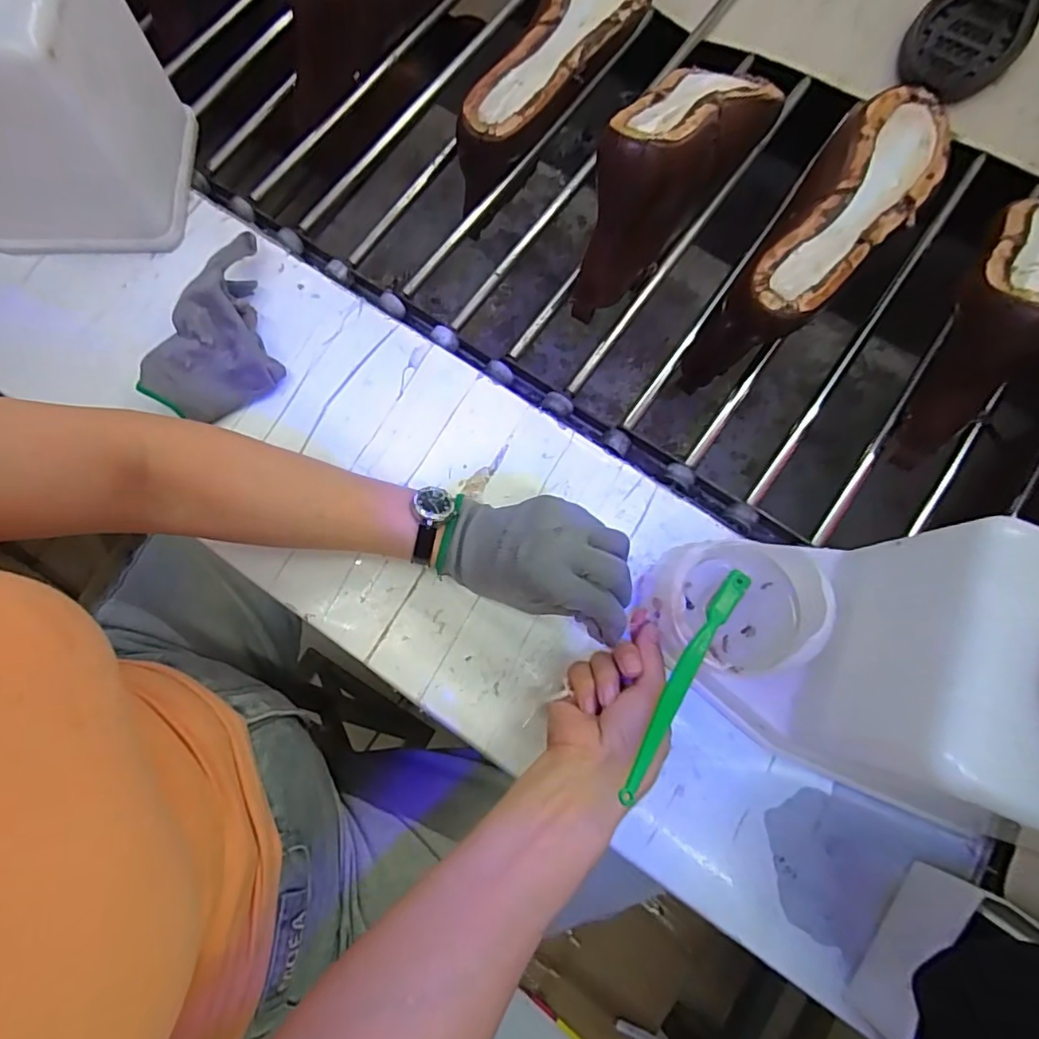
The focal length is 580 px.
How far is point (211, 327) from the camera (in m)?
0.423
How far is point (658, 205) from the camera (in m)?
0.431
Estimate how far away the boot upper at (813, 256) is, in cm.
51.0
